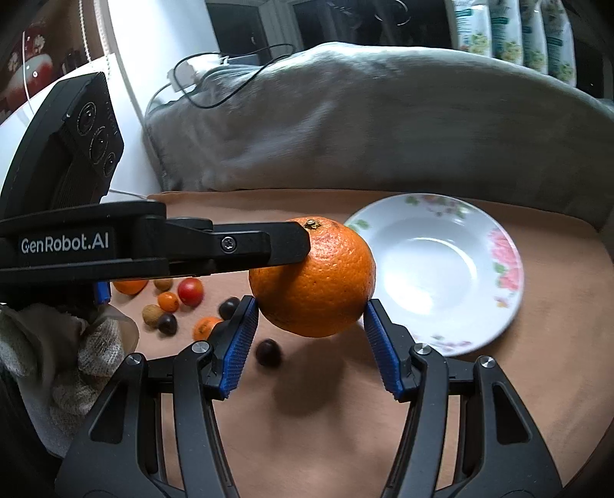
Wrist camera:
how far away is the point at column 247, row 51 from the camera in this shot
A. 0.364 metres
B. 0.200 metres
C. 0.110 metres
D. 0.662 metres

D

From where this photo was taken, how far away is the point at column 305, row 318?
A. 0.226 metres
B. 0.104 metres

B

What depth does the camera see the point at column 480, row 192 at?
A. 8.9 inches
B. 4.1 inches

A

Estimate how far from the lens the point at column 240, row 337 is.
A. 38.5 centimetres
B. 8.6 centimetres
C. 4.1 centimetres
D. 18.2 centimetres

B

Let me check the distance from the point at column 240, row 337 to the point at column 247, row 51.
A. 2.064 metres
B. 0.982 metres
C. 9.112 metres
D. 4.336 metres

B

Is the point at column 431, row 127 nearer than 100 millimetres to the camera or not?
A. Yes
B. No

B

